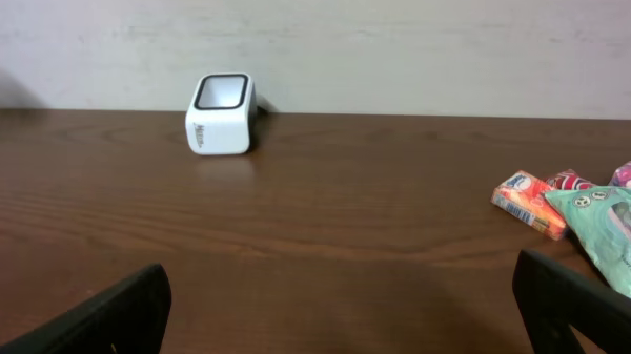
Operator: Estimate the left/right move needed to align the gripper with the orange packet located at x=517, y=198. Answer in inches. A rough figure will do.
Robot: 8 right
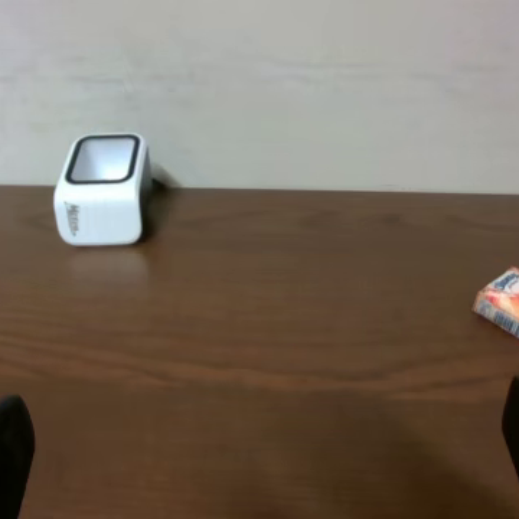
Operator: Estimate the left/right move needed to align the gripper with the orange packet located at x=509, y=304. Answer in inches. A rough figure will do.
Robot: 8 right
